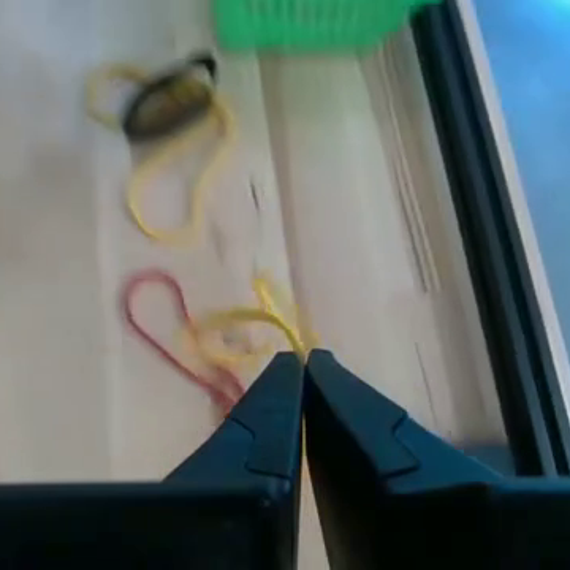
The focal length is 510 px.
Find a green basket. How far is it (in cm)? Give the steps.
Location: (292, 26)
Edge pixels: (216, 26), (399, 26)
Size in pixels = 399 - 216 = 183 px
Actual size ≈ 9.5 cm
Depth = focal length · actual size / size in pixels = 510 · 9.5 / 183 = 26.5 cm
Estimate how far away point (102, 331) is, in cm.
22.8
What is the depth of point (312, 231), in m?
0.257
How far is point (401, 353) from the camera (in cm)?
24.9
